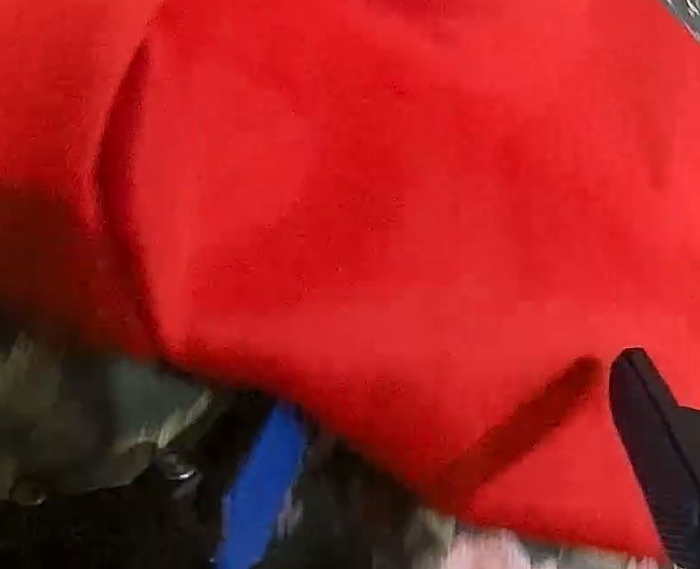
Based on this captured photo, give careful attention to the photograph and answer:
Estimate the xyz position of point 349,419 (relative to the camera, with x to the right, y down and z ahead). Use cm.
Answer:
(-0.1, 2.9, 11.3)

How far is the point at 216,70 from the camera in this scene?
0.326ft

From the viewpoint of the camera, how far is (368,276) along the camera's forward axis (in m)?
0.112

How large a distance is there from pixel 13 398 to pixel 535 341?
11.2 centimetres

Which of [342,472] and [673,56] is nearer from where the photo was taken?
[342,472]

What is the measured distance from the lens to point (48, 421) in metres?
0.083

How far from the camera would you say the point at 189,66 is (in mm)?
95

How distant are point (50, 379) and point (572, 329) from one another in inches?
4.66

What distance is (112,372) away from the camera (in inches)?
3.63

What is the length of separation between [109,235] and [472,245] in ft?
0.264

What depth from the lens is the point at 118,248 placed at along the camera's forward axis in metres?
0.084

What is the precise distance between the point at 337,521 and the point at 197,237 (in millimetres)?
90

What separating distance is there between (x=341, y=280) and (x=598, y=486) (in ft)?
0.298

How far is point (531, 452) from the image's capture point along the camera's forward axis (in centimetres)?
12.4

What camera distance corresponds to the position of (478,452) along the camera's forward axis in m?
0.121

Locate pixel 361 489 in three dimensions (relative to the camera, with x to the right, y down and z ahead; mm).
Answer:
(1, 57, 145)

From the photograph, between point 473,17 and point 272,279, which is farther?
point 473,17

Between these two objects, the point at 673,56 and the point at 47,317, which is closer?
the point at 47,317

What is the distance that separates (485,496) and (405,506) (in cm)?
2.5

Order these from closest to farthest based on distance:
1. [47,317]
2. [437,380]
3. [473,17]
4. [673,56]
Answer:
1. [47,317]
2. [437,380]
3. [473,17]
4. [673,56]

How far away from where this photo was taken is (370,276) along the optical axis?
0.112 metres

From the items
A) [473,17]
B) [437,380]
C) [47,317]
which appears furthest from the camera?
[473,17]

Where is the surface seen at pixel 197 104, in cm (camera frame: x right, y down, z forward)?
(-3.0, -3.2, 9.5)
